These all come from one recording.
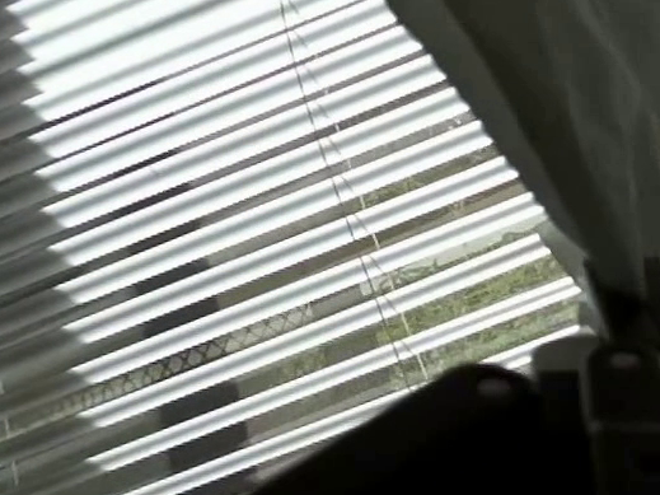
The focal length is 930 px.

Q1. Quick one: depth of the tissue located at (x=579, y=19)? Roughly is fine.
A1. About 0.15m.

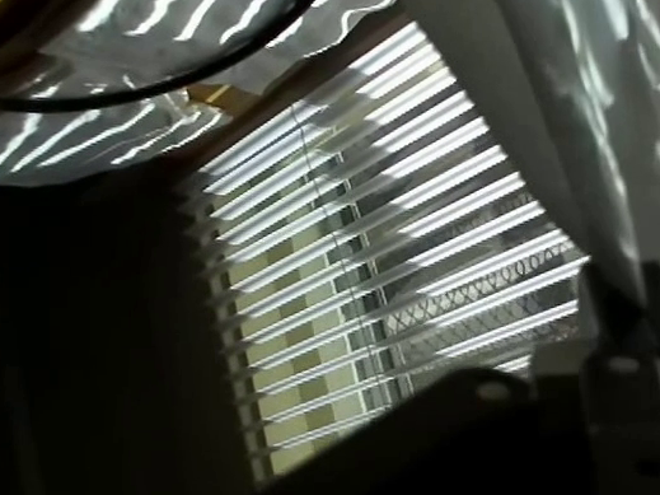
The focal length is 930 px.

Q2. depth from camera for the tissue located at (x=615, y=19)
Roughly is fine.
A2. The depth is 0.15m.

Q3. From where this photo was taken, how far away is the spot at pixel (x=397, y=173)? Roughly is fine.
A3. About 0.65m.

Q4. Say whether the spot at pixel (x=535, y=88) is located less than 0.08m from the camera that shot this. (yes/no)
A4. No.

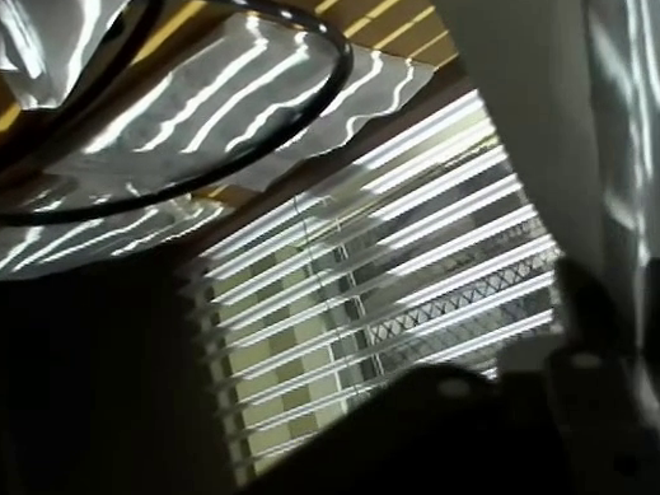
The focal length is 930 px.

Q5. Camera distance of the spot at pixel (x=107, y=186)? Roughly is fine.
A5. Looks like 0.58m.

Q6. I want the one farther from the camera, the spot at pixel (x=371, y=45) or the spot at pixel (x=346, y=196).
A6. The more distant is the spot at pixel (x=346, y=196).

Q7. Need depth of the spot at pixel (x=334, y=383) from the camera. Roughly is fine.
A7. It's about 0.70m away.

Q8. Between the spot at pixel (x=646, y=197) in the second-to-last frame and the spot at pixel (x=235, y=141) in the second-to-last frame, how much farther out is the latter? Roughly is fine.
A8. It's 0.61m farther away.

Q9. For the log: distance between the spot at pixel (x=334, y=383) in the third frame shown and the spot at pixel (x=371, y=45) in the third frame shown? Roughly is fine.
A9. About 0.29m, straight-line.

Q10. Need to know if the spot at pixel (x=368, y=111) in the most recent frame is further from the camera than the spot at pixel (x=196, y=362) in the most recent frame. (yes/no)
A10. No.

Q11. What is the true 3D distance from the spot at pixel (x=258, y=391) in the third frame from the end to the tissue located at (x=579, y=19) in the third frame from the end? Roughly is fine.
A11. About 0.33m.

